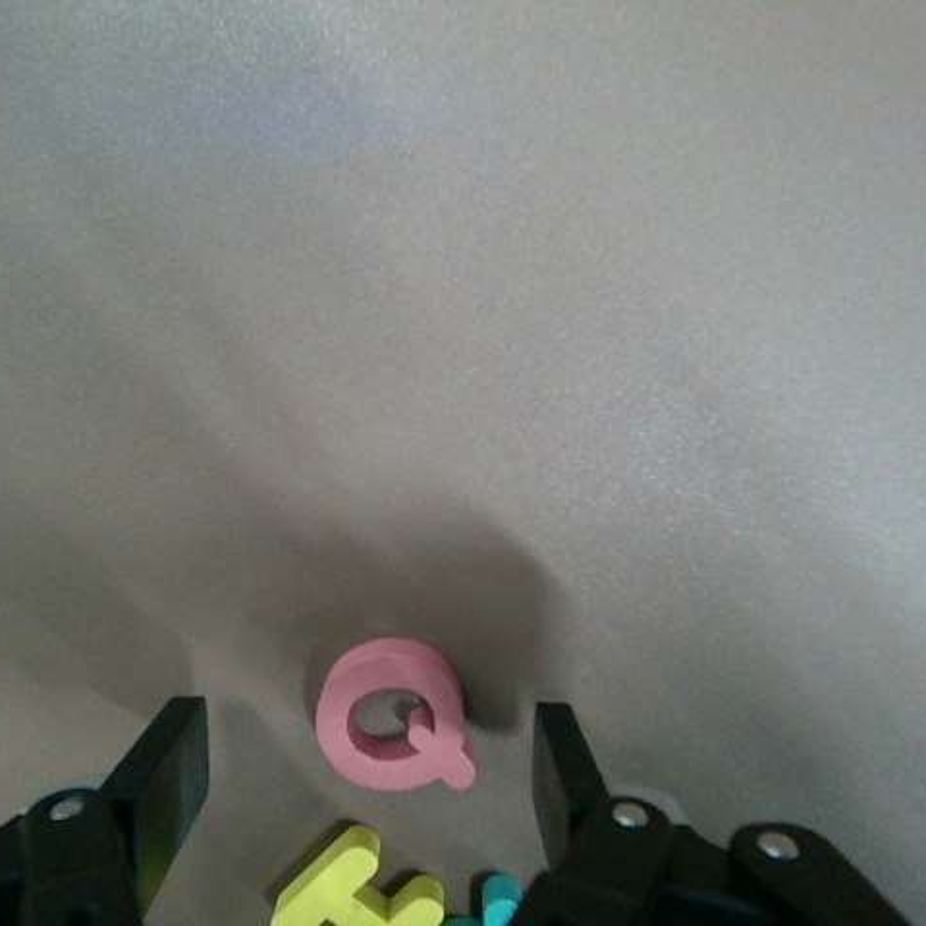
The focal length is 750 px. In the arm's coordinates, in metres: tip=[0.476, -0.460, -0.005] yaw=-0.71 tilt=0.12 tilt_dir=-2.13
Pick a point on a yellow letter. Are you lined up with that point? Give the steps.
Yellow letter: pixel (355, 890)
Where the gripper would land: (369, 753)
Offset right in the picture ≈ -0.005 m
Offset up in the picture ≈ -0.033 m
Picture right, in the arm's axes = (cos(yaw), sin(yaw)) = (cos(-0.71), sin(-0.71)) = (0.758, -0.652)
Picture up, in the arm's axes = (-sin(yaw), cos(yaw)) = (0.652, 0.758)
Move = offset right * picture right + offset up * picture up = -0.005 * (0.758, -0.652) + (-0.033) * (0.652, 0.758) = (-0.025, -0.022) m
New position = tip + move = (0.476, -0.460) + (-0.025, -0.022) = (0.451, -0.482) m
Distance to move = sqrt((-0.025)^2 + (-0.022)^2) = 0.033 m
Lined up (within 0.02 m)? 0.033 >= 0.02, so no
